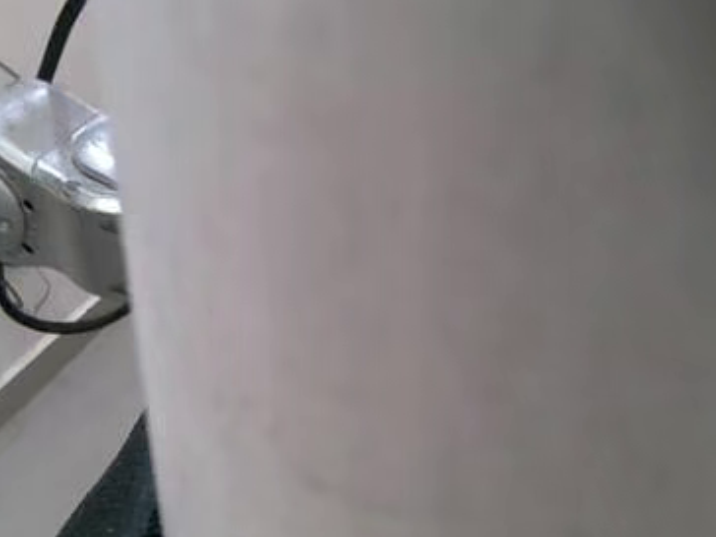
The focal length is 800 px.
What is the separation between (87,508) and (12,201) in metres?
0.225

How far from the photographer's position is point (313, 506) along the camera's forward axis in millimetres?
57

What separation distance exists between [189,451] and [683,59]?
0.144ft

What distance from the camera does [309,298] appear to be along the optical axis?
2.06 inches

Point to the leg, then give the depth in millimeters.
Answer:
(536, 258), 48 millimeters

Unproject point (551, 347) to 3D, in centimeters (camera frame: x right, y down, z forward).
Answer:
(1.2, 0.5, 5.0)

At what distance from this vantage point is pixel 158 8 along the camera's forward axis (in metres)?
0.051

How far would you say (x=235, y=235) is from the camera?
53mm

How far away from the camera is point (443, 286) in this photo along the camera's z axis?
5.0cm

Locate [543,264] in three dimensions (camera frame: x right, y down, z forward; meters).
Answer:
(0.011, 0.000, 0.048)

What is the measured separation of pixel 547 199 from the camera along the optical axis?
0.155ft

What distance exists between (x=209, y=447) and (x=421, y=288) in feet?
0.072

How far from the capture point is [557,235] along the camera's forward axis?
0.157ft

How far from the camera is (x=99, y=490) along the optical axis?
0.075m
